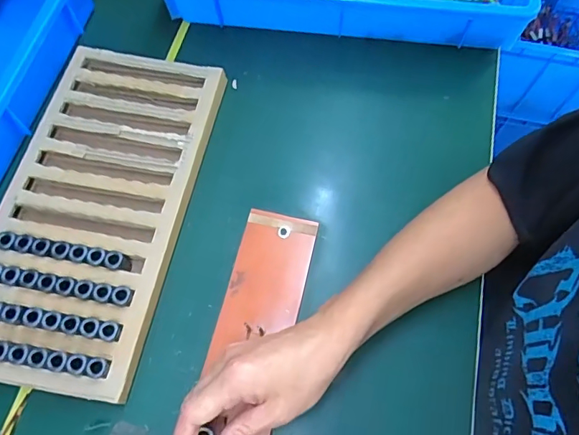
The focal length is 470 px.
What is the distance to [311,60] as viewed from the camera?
1.860 ft

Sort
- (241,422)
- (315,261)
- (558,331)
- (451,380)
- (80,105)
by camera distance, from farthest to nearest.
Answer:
(80,105) → (315,261) → (451,380) → (241,422) → (558,331)

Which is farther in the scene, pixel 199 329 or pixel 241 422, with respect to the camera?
pixel 199 329

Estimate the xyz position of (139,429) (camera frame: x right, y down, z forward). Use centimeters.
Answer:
(-13.0, 18.5, 42.5)

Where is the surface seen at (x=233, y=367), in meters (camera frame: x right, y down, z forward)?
(-0.041, 0.111, 0.355)

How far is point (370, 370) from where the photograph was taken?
42.7 centimetres

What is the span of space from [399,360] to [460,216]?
14.0cm

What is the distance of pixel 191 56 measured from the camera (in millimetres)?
548

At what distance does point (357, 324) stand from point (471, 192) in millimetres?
154

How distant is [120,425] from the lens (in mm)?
425

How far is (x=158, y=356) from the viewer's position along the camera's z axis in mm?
442

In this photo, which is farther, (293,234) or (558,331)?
(293,234)

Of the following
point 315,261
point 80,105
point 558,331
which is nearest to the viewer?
point 558,331

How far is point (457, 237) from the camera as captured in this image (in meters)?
0.400

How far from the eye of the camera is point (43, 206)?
473 mm

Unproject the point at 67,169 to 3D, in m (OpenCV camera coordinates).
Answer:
(-0.227, -0.049, 0.491)

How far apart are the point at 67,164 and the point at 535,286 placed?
17.95 inches

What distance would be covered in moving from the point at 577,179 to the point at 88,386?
0.421m

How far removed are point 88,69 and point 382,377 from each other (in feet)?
1.482

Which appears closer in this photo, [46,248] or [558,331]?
[558,331]

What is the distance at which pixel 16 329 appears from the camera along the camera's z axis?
0.433 m

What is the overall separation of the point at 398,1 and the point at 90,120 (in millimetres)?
355

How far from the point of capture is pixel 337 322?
1.272 feet
